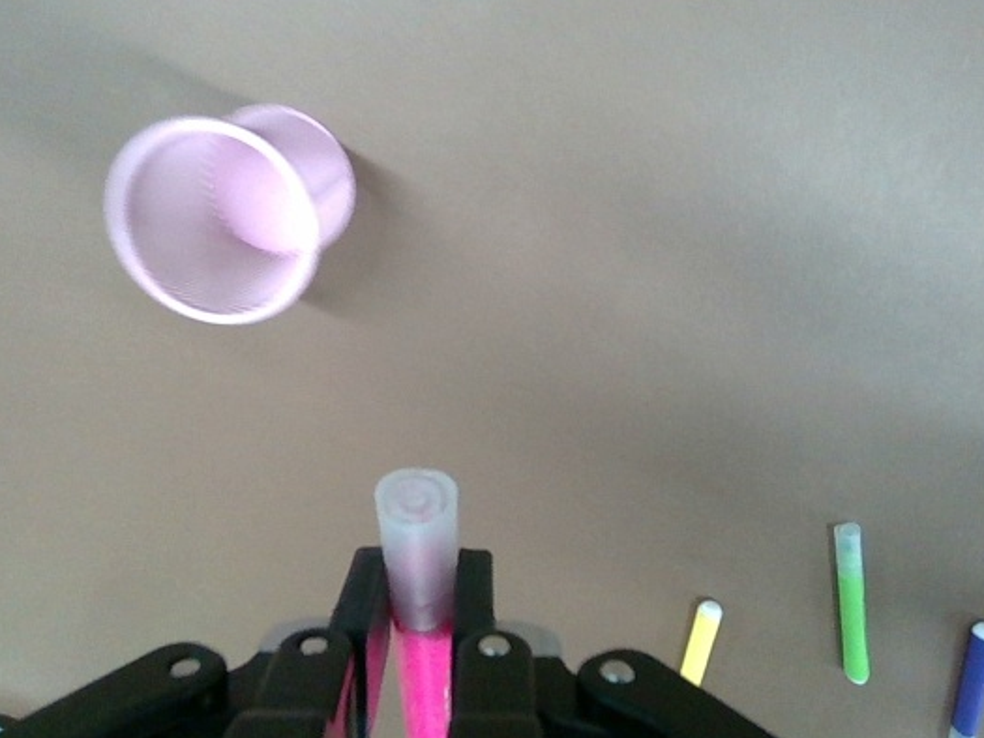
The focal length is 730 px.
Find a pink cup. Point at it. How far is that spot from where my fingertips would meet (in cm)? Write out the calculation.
Where the fingertips would meet: pixel (420, 621), depth: about 16.4 cm
Pink cup: pixel (225, 208), depth: about 40.2 cm
Ahead = object depth - fingertip depth = 40.2 - 16.4 = 23.8 cm
Right of the fingertips: about -12.3 cm
Down from the fingertips: about -13.9 cm
Distance = sqrt(ahead^2 + right^2 + down^2) = sqrt(23.8^2 + (-12.3)^2 + (-13.9)^2) = 30.2 cm
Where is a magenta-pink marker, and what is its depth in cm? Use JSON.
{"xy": [417, 499], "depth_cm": 14.9}
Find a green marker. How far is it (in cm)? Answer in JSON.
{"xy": [849, 574], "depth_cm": 47.1}
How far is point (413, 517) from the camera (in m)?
0.145
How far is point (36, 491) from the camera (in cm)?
49.3
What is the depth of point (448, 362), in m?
0.435
